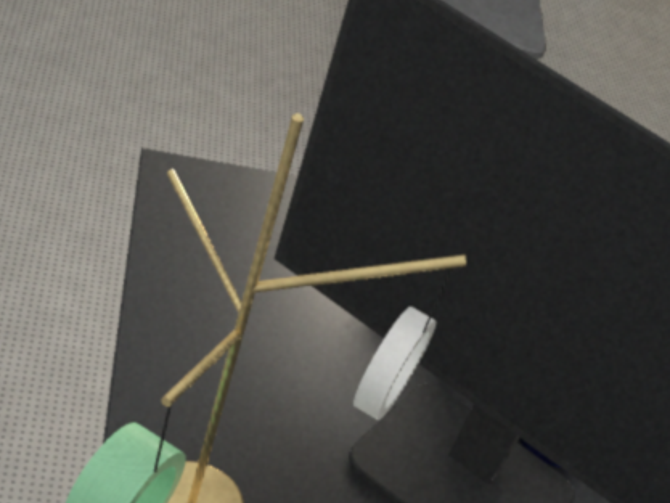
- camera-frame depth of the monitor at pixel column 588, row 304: 100.9 cm
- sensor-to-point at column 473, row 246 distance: 106.2 cm
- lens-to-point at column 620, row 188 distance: 94.0 cm
